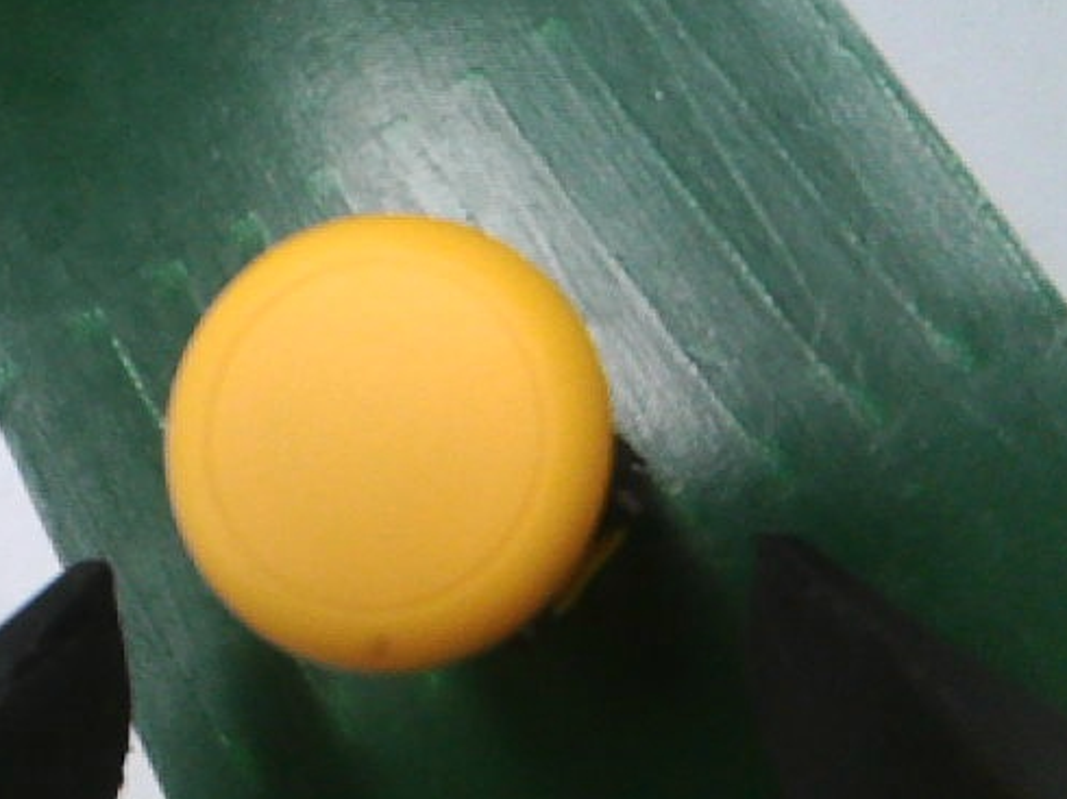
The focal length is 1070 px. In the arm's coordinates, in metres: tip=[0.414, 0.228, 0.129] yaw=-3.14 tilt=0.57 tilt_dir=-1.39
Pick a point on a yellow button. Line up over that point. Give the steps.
Yellow button: pixel (390, 425)
Going straight down, the gripper lands at: (451, 635)
Offset right in the picture ~ -0.002 m
Offset up in the picture ~ 0.020 m
Picture right, in the arm's axes = (cos(yaw), sin(yaw)) = (cos(-3.14), sin(-3.14)) = (-1.000, -0.002)
Picture up, in the arm's axes = (-sin(yaw), cos(yaw)) = (0.002, -1.000)
Move = offset right * picture right + offset up * picture up = -0.002 * (-1.000, -0.002) + 0.020 * (0.002, -1.000) = (0.002, -0.020) m
Goal = tip + move = (0.414, 0.228) + (0.002, -0.020) = (0.416, 0.208) m
Length of the move = sqrt(0.002**2 + (-0.020)**2) = 0.02010 m
Lined up before moving (within 0.02 m)? 0.02010 >= 0.02, so no
